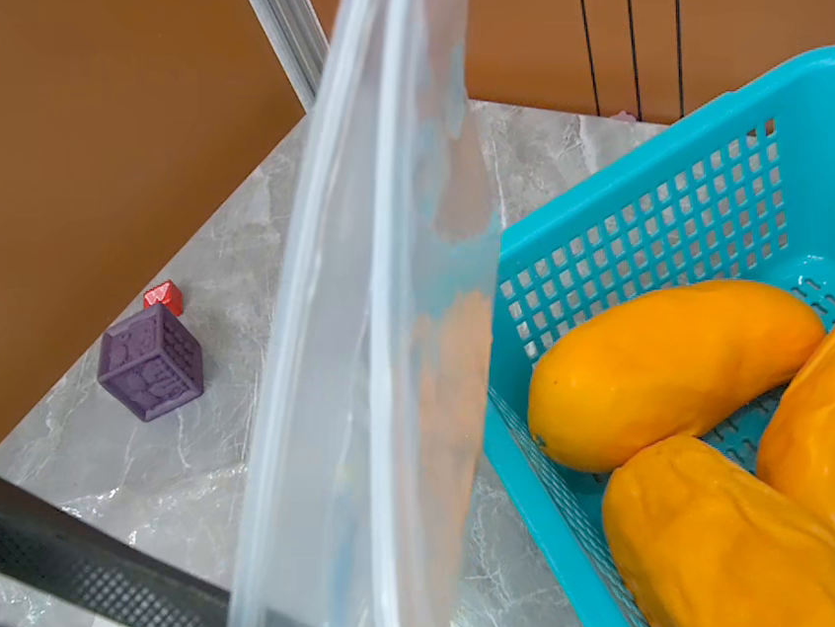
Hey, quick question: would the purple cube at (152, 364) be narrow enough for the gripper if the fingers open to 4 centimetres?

no

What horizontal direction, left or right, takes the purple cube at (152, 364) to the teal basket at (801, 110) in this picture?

right

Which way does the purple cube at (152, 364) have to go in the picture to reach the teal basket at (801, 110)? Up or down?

up

